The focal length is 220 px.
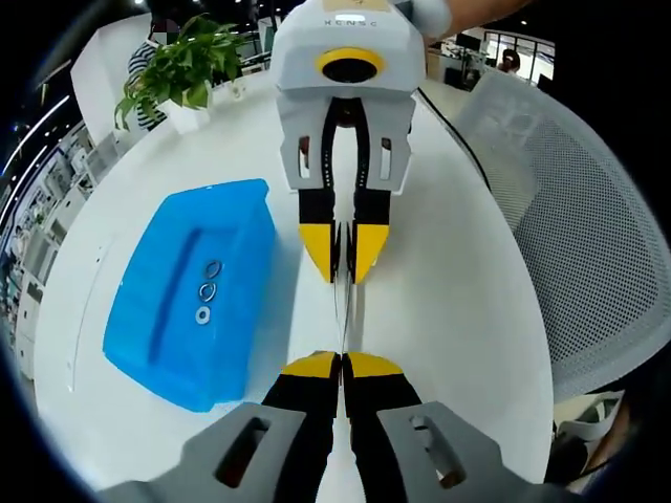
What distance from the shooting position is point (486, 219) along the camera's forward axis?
19.4 cm

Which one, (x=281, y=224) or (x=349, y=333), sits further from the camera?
(x=281, y=224)

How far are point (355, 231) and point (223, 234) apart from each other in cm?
14.1

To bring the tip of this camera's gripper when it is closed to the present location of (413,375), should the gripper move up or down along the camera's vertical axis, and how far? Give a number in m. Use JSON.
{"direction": "down", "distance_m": 0.022}

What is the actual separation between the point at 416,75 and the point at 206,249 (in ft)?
0.720

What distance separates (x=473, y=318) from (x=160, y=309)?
267mm

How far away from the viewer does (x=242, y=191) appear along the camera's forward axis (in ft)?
0.550

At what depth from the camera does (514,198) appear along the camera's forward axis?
0.229 metres

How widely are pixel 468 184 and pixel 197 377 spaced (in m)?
0.332

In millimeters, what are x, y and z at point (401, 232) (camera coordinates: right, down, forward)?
(54, -18, 191)

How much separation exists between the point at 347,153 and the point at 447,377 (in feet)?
0.891

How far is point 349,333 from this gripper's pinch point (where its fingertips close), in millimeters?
28

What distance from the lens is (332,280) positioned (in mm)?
158

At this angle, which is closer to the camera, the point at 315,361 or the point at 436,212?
the point at 315,361

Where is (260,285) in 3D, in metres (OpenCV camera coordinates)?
(-0.061, 0.025, 0.161)

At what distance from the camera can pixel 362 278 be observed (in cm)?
15.2

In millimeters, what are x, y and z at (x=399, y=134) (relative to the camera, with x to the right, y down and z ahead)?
(36, -71, 117)

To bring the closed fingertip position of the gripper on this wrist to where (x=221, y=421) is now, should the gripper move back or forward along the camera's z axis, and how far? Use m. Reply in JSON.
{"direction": "back", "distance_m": 0.072}

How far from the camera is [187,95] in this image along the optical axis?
1.092 feet

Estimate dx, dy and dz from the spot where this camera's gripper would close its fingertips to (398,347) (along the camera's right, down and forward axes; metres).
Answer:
(0.036, 0.005, 0.019)

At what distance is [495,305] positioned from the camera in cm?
14.3

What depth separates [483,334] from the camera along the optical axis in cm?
13.1

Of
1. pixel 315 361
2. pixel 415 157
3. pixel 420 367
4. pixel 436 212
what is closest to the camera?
pixel 315 361

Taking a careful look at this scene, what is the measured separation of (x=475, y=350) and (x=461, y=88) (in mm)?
5468

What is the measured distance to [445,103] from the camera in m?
2.647

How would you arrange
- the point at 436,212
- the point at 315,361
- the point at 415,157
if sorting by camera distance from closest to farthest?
1. the point at 315,361
2. the point at 436,212
3. the point at 415,157
